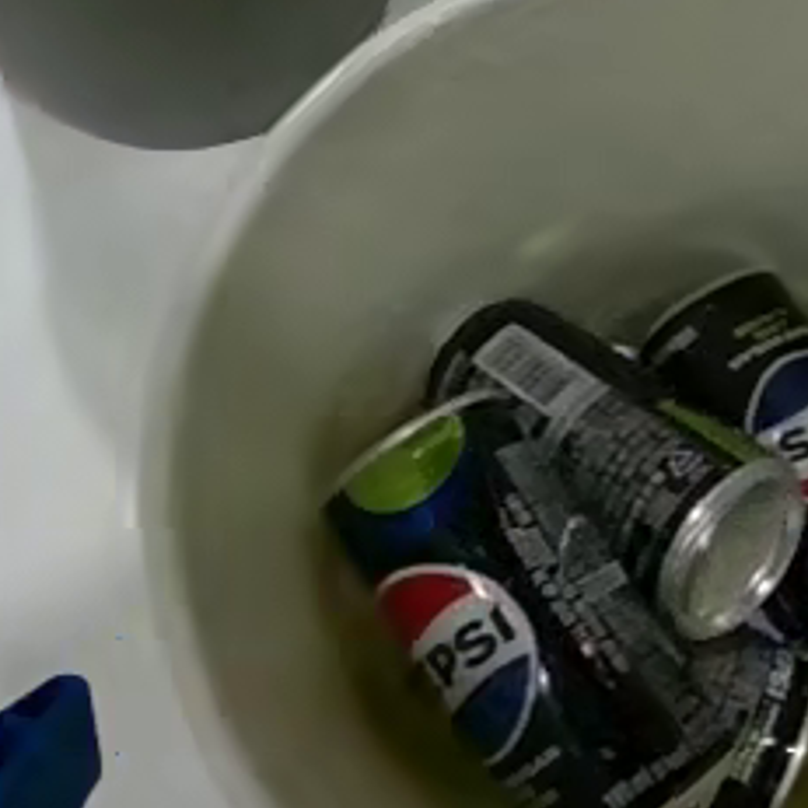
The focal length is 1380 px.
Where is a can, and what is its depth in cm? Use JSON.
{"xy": [704, 533], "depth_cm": 33.3}
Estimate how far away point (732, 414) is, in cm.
38.3
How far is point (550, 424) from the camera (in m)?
0.361
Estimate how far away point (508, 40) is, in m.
0.289
